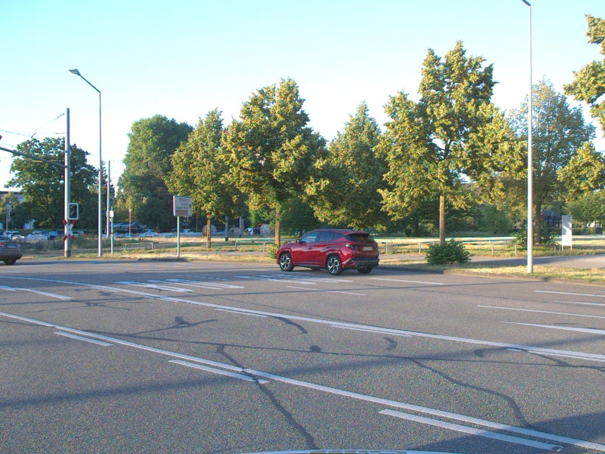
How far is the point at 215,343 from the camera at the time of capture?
831 centimetres

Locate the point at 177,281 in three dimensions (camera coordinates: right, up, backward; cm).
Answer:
(-387, -161, -1911)

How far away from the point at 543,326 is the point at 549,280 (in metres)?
11.1

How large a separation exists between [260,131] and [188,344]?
81.0 feet

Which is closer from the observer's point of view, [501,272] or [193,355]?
[193,355]

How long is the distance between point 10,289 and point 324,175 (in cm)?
1950

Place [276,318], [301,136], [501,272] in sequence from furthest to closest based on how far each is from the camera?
[301,136], [501,272], [276,318]

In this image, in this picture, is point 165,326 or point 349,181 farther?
point 349,181

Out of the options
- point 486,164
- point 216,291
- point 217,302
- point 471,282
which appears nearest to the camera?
point 217,302

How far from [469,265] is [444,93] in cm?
724

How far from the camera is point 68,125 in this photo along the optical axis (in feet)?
124

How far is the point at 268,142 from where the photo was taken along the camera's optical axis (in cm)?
3304

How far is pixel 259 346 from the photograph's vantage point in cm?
813

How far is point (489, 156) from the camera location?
25.6 meters

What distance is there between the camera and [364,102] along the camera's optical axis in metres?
40.5

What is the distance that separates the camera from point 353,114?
40.4m

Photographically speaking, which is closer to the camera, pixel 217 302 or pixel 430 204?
pixel 217 302

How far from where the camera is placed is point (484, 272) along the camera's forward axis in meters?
22.5

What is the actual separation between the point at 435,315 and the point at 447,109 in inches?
583

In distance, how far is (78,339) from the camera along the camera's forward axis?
8.65m

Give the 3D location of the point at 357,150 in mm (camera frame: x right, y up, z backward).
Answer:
(3452, 4620, -38463)

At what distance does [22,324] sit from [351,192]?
80.5 feet

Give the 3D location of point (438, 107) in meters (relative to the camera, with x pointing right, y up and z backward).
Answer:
(5.55, 4.66, -24.82)
